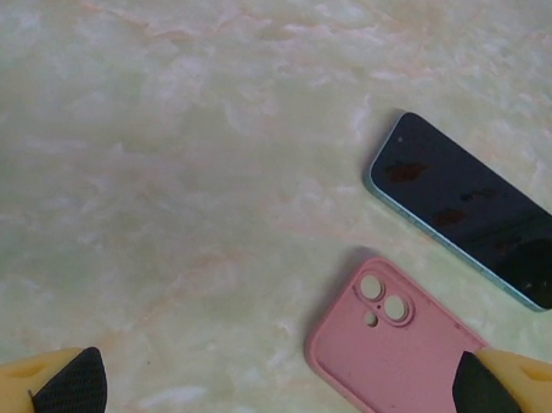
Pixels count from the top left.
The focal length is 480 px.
[request] Depth of the pink soft phone case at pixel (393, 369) from the viewer?
[reply] 10.0 inches
[request] Quick one: lateral offset from the jaws to the pink soft phone case?
[reply] Right: 2.3 inches
